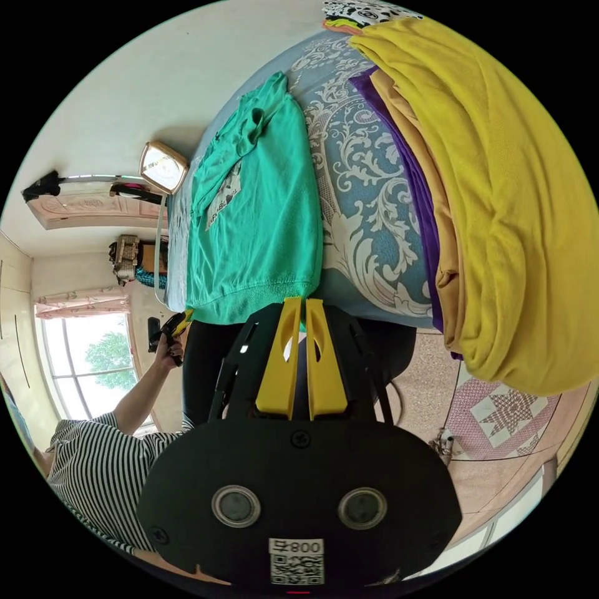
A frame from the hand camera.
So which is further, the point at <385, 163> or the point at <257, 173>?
the point at <257, 173>
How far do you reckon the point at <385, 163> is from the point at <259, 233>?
approximately 22.3 centimeters
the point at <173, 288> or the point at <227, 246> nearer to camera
the point at <227, 246>
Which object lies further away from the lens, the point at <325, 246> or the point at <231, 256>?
the point at <231, 256>
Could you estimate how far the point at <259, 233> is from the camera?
approximately 28.8 centimeters
